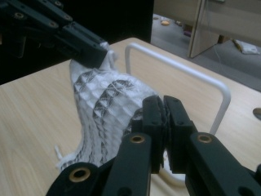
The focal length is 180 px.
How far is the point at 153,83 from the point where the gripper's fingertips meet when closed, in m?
0.387

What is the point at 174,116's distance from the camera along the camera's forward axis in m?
0.081

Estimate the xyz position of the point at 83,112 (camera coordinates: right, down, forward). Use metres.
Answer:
(-0.036, 0.011, 0.142)

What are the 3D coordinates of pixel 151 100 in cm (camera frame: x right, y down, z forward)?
(1.3, 0.1, 10.5)

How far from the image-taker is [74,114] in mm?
416

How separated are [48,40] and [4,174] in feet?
0.916

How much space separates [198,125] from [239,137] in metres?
0.084

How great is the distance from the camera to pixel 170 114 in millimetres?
85

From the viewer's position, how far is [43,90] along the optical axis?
0.482m

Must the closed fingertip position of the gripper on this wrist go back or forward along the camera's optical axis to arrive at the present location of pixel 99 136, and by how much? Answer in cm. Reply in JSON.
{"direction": "forward", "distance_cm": 2.4}

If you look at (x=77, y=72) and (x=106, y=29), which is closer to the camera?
(x=77, y=72)

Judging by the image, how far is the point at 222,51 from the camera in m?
1.901

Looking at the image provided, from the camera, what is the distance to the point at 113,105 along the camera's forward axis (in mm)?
121

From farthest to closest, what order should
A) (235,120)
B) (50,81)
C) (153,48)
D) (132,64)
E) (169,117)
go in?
(153,48), (132,64), (50,81), (235,120), (169,117)

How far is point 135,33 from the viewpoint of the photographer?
1.586 m

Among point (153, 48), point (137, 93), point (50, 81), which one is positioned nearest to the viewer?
point (137, 93)

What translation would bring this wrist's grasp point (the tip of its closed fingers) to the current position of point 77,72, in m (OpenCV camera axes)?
(-0.067, -0.030, 0.058)

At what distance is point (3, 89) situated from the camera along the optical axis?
1.607ft

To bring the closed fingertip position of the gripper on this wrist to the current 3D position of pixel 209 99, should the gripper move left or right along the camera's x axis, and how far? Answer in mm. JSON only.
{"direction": "right", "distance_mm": 186}

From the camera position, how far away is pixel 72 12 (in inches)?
44.97

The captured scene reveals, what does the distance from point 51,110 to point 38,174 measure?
155 mm

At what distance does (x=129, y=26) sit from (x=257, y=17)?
1002 millimetres

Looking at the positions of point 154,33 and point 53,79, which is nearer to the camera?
point 53,79

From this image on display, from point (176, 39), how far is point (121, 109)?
7.236 feet

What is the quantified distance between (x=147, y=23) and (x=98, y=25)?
40.0 cm

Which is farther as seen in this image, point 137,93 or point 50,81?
point 50,81

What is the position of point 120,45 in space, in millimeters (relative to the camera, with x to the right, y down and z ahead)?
(-37, -199, 676)
